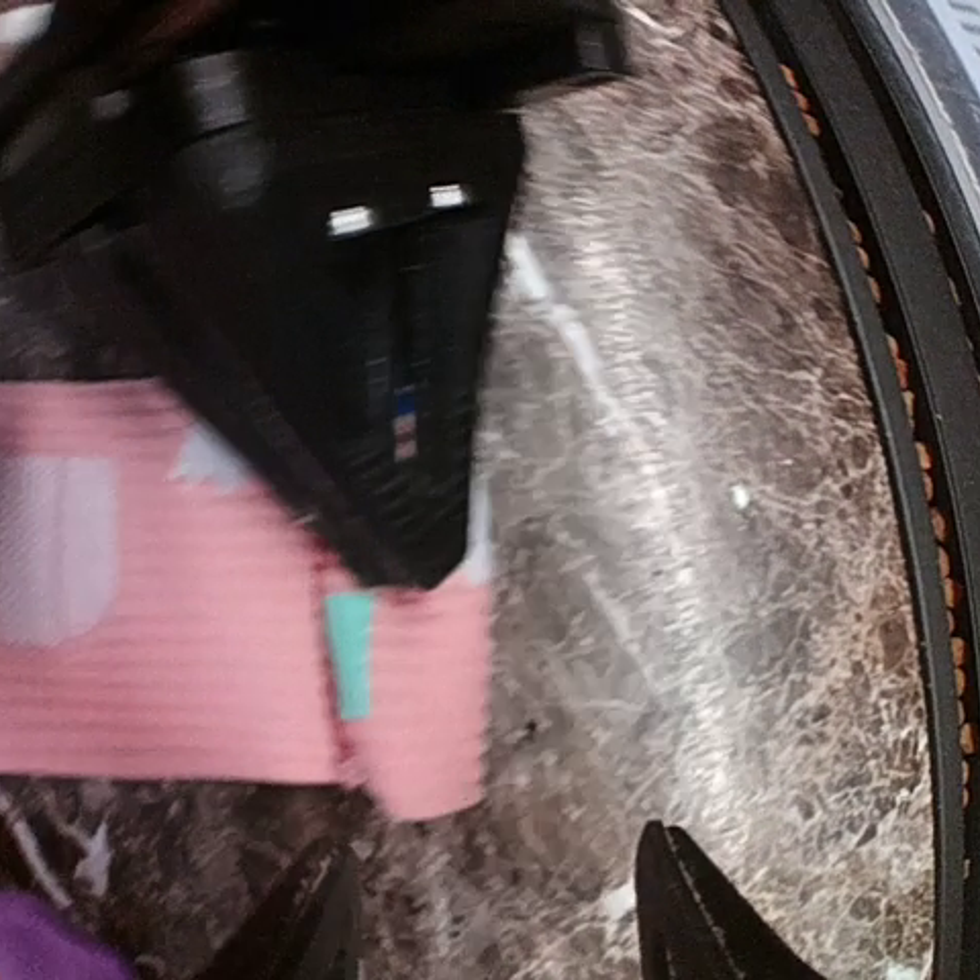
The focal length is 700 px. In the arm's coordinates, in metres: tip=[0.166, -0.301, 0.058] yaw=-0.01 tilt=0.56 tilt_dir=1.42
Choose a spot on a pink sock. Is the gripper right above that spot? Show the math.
Pink sock: at (84, 597)
Where the gripper would land: (479, 783)
Gap right in the image ≈ -0.080 m
Gap up in the image ≈ 0.038 m
Image right, in the arm's axes = (cos(yaw), sin(yaw)) = (cos(-0.01), sin(-0.01)) = (1.000, -0.010)
Image up, in the arm's axes = (-sin(yaw), cos(yaw)) = (0.010, 1.000)
Move = gap right × image right + gap up × image up = -0.080 × (1.000, -0.010) + 0.038 × (0.010, 1.000) = (-0.080, 0.039) m
Goal = tip + move = (0.166, -0.301) + (-0.080, 0.039) = (0.086, -0.262) m
Length of the move = √((-0.080)² + 0.039²) = 0.089 m
Lined up (within 0.02 m)? 0.089 ≥ 0.02, so no
